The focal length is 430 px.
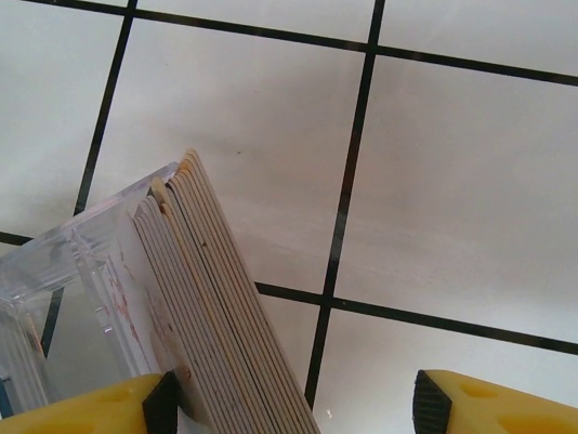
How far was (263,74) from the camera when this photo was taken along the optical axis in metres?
0.171

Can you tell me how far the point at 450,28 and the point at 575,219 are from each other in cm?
8.7

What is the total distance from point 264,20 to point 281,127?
0.046 metres

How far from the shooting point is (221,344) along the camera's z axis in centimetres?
8.1

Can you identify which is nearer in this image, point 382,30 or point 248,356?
point 248,356

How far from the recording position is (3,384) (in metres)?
0.111

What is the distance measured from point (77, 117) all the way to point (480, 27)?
0.164 meters

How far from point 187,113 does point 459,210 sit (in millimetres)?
111

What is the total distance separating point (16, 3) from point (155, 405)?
0.604ft

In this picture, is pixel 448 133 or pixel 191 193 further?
pixel 448 133

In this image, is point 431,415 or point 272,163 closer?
point 431,415

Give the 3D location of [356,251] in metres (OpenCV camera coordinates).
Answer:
(0.025, 0.013, 0.158)

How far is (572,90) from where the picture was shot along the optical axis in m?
0.166

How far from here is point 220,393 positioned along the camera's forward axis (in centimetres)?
7.9

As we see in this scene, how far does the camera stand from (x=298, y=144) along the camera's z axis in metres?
0.166

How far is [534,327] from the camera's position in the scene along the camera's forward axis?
0.151 m

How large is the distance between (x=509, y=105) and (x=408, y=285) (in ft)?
0.261

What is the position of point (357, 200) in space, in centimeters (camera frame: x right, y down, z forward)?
(2.6, -0.6, 16.1)

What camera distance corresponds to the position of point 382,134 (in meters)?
0.165

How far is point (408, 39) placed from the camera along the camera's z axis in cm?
17.2

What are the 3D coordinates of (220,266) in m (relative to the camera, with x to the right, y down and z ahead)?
(-0.014, 0.010, 0.084)
